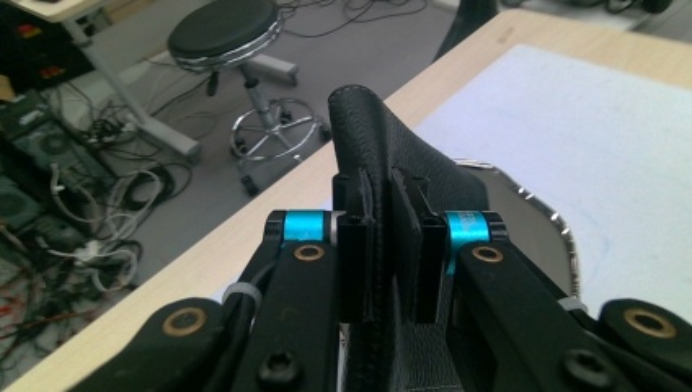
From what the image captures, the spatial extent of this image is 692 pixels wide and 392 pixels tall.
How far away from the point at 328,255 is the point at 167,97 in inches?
77.43

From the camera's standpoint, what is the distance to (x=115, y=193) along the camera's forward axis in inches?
53.15

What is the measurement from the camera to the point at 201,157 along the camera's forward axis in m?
1.422

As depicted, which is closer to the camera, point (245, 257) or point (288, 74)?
point (245, 257)

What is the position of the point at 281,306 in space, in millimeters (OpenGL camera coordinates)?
(-11, -18, -59)

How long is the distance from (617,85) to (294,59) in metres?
1.604

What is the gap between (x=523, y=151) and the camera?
0.329m

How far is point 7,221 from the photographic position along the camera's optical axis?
1050mm

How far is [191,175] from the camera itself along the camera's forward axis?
1.365 m

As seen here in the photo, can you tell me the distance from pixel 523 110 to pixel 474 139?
6.6cm

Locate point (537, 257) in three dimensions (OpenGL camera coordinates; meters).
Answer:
(0.105, -0.033, -0.193)

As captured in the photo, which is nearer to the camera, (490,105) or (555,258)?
(555,258)

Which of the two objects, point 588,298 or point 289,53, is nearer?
point 588,298

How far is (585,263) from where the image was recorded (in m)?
0.254

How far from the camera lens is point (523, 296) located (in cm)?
6.2

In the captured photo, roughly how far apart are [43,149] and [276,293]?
152.0 cm

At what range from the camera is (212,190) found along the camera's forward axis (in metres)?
1.296
